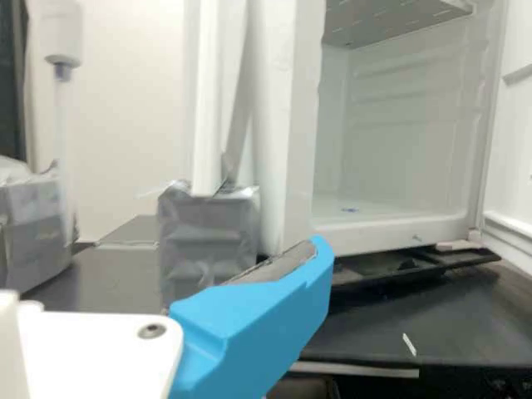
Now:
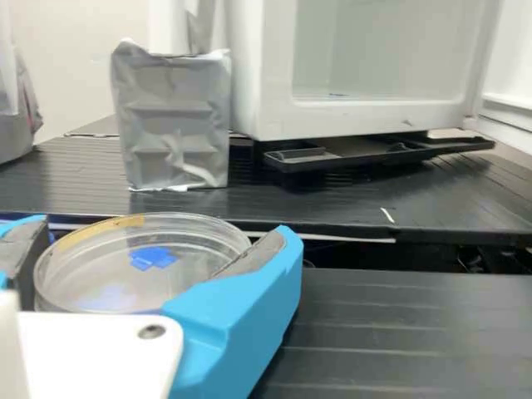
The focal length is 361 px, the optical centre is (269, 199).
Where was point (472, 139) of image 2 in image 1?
[479, 250]
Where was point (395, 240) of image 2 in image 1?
[418, 374]
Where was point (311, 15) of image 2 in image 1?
[320, 133]
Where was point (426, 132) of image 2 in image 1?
[434, 245]
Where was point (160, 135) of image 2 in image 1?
[194, 261]
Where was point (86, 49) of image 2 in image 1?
[115, 154]
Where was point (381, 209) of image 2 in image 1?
[403, 336]
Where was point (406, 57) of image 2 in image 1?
[409, 173]
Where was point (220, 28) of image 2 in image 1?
[247, 162]
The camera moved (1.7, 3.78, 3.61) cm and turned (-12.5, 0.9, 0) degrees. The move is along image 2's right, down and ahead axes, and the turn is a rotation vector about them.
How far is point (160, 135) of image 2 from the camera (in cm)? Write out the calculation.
Same point in image 1: (194, 261)
Lens distortion: small
With the camera's turn undone = (194, 261) rotated by (12.5, -0.9, 0) degrees = (189, 182)
Disparity in y = 182 - 135 = 47 px
Pixels from centre = 182 - 199 = -17 px
Depth = (focal length * move down - pixels from centre * move ahead) / disparity = (361 * 3.78 - (-17) * 3.61) / 47 = (1364.58 - (-61.37)) / 47 = 1425.95 / 47 = 30.3 cm
